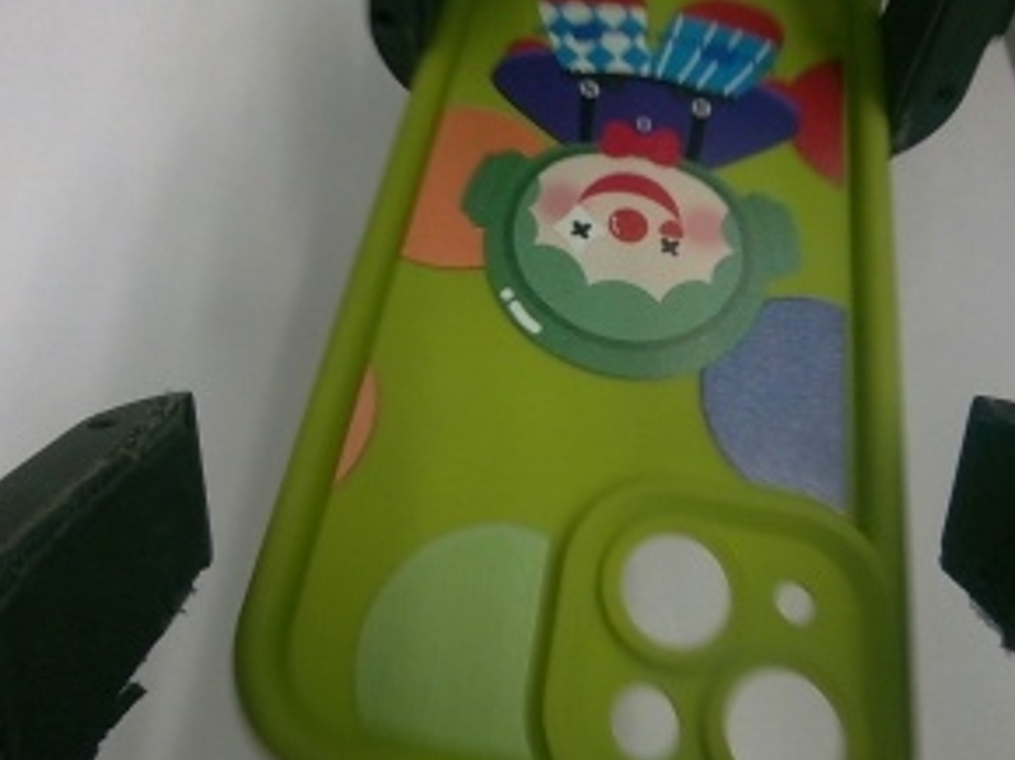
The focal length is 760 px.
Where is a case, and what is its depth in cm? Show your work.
Position in the image: (537, 425)
Edge pixels: (323, 371), (897, 371)
Size in the image = 897 − 323 = 574 px
True size ≈ 7.4 cm
Distance from the camera = focal length × true size ÷ size in the image = 760 × 7.4 ÷ 574 = 9.8 cm
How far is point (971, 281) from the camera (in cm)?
19.5
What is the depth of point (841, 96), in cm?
11.9
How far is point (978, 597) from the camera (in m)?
0.08
